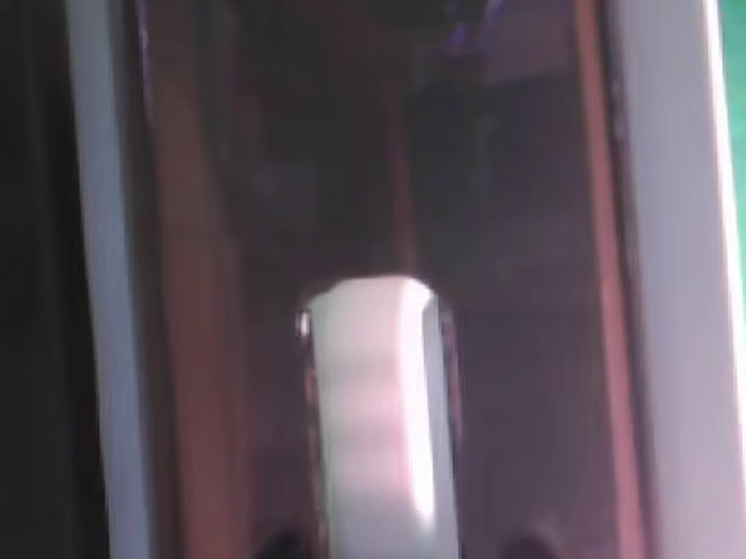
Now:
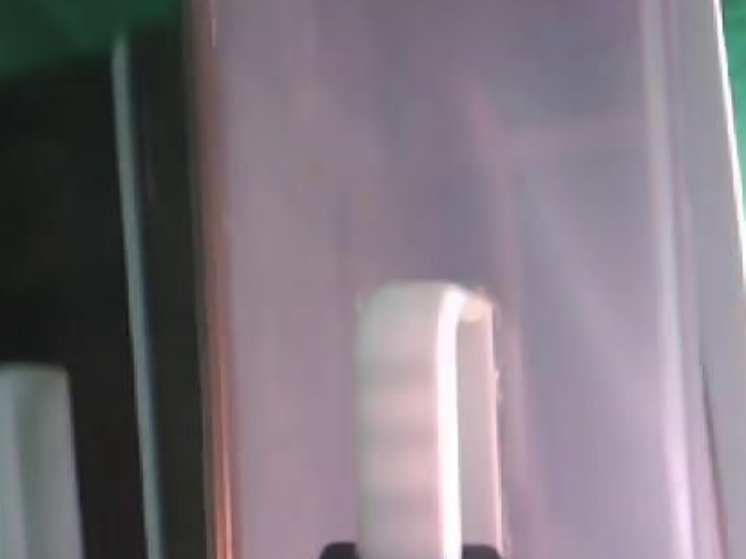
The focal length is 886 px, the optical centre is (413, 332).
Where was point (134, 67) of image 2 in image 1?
out of view
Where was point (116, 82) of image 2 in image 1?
out of view
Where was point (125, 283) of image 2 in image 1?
out of view
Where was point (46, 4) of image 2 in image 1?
out of view
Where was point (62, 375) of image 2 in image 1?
out of view
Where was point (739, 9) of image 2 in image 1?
out of view
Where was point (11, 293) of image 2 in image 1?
out of view
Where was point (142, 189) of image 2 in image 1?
out of view
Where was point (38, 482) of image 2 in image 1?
out of view
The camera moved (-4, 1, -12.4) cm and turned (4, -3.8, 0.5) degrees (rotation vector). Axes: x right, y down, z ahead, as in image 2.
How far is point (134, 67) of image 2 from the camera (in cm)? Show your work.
Match in image 1: out of view, so can't triangulate
Depth ≈ 30.5 cm
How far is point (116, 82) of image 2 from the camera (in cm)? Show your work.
Match in image 1: out of view, so can't triangulate
Depth ≈ 30.8 cm
